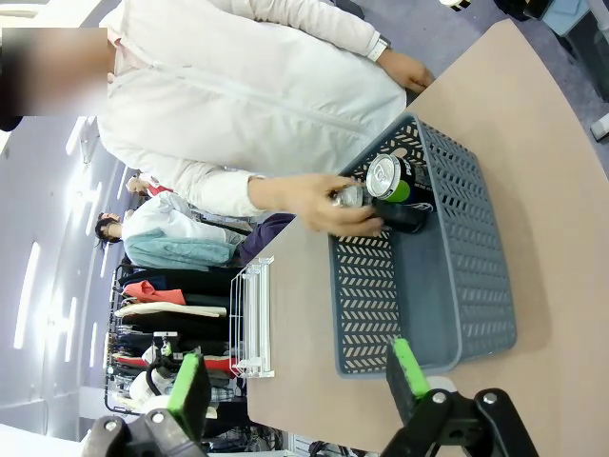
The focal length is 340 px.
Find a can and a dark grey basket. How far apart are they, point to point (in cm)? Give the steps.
Can: pixel (401, 181), depth ≈ 43.5 cm
Dark grey basket: pixel (432, 288), depth ≈ 48.1 cm
Gap across the image ≈ 16.1 cm
Depth gap = 48.1 − 43.5 = 4.6 cm
Distance = √(gap across the image² + depth gap²) = √(16.1² + 4.6²) = 16.7 cm
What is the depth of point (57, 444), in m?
1.387
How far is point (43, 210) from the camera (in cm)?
300.3
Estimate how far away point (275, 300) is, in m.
1.026
